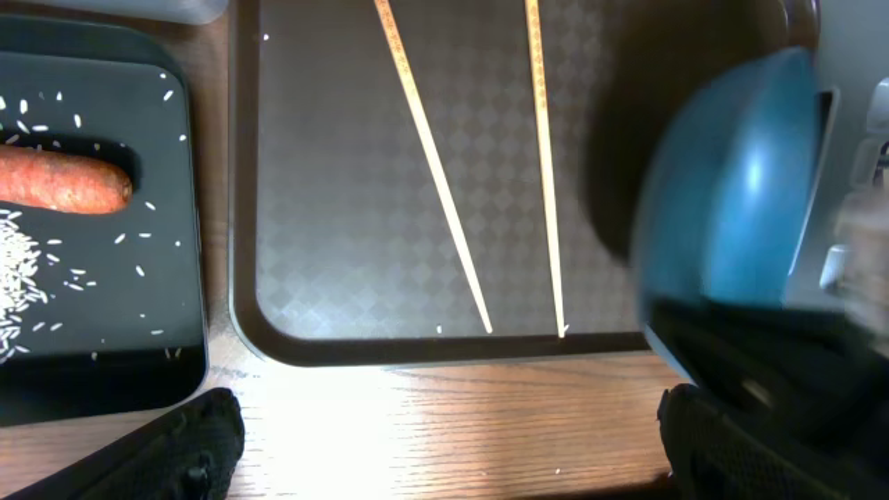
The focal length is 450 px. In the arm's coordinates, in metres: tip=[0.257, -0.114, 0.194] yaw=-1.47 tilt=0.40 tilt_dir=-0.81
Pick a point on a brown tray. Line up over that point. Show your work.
Brown tray: at (347, 284)
Where the gripper would land: (344, 239)
Offset right in the image ≈ 0.001 m
Offset up in the image ≈ -0.029 m
Image right, in the arm's axes = (cos(yaw), sin(yaw)) = (cos(-1.47), sin(-1.47)) = (0.101, -0.995)
Image up, in the arm's axes = (-sin(yaw), cos(yaw)) = (0.995, 0.101)
Move = offset right × image right + offset up × image up = 0.001 × (0.101, -0.995) + (-0.029) × (0.995, 0.101) = (-0.029, -0.004) m
Goal = tip + move = (0.257, -0.114) + (-0.029, -0.004) = (0.228, -0.118) m
Length of the move = √((-0.029)² + (-0.004)²) = 0.029 m
Lined up before moving (within 0.02 m)? 0.029 ≥ 0.02, so no
